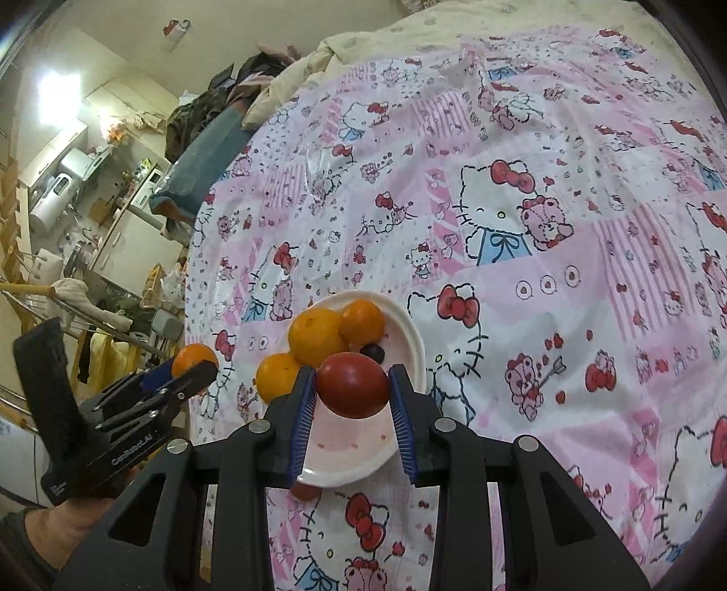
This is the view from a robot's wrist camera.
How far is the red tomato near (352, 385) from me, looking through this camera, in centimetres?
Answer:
Approximately 10.9 cm
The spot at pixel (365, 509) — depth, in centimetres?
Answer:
Approximately 19.9 cm
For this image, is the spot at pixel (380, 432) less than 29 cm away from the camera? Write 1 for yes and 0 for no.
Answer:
1
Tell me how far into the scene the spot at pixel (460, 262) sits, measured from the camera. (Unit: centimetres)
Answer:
Approximately 24.4 cm
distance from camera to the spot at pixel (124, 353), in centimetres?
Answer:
Approximately 140.7 cm
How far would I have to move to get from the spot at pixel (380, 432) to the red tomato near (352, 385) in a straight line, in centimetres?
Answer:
Approximately 14.4 cm
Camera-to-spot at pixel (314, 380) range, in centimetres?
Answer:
Approximately 11.5 cm
